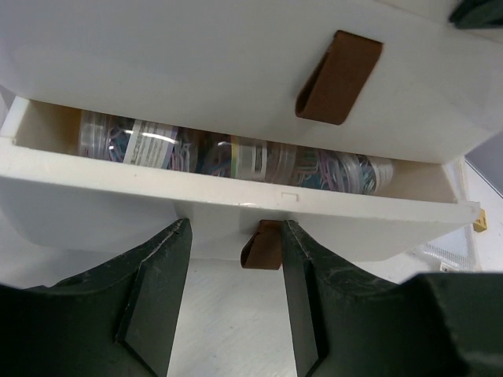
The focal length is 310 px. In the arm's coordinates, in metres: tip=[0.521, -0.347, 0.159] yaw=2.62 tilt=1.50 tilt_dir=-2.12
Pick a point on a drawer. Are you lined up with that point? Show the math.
Drawer: pixel (118, 212)
Going straight down, the gripper lands at: (234, 226)
Gap right in the picture: about -0.053 m
Gap up in the picture: about 0.000 m
Picture right, in the arm's axes = (cos(yaw), sin(yaw)) = (cos(2.62), sin(2.62)) = (-0.867, 0.498)
Picture up, in the arm's axes = (-sin(yaw), cos(yaw)) = (-0.498, -0.867)
Move = gap right * picture right + gap up * picture up = -0.053 * (-0.867, 0.498) + 0.000 * (-0.498, -0.867) = (0.046, -0.026) m
Goal = tip + move = (0.521, -0.347) + (0.046, -0.026) = (0.567, -0.373) m
Length of the move = sqrt(0.046^2 + (-0.026)^2) = 0.053 m
Lined up (within 0.02 m)? 0.053 >= 0.02, so no
